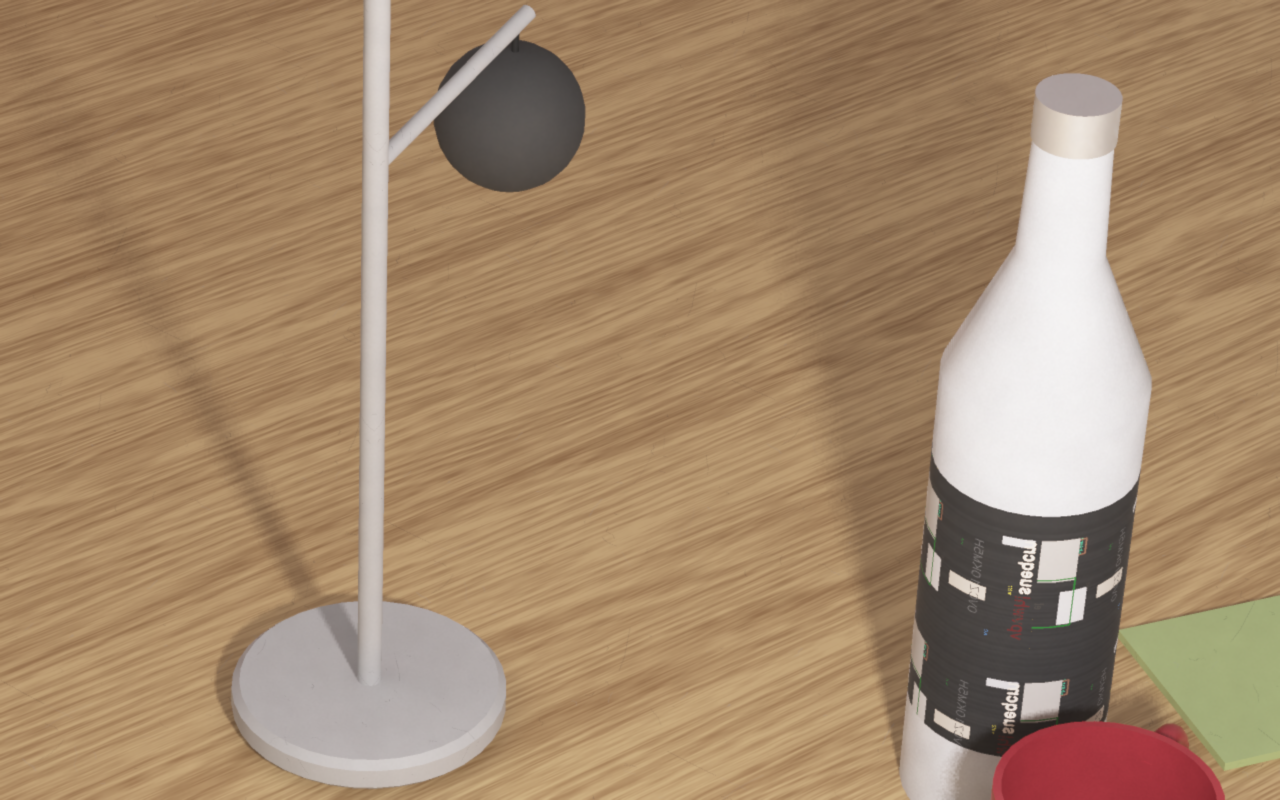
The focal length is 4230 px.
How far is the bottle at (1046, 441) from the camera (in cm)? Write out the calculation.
Actual size ≈ 7.5 cm
Edges: (934, 430), (1142, 452)
Size in the image = √((1142 − 934)² + (452 − 430)²) = 209 px
Depth = focal length × actual size ÷ size in the image = 4230 × 7.5 ÷ 209 = 151.8 cm
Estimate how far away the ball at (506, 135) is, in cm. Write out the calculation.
Actual size ≈ 5.6 cm
Edges: (465, 177), (571, 71)
Size in the image = √((571 − 465)² + (177 − 71)²) = 150 px
Depth = focal length × actual size ÷ size in the image = 4230 × 5.6 ÷ 150 = 157.9 cm
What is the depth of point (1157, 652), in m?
1.684
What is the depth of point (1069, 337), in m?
1.479
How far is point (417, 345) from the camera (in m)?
1.852
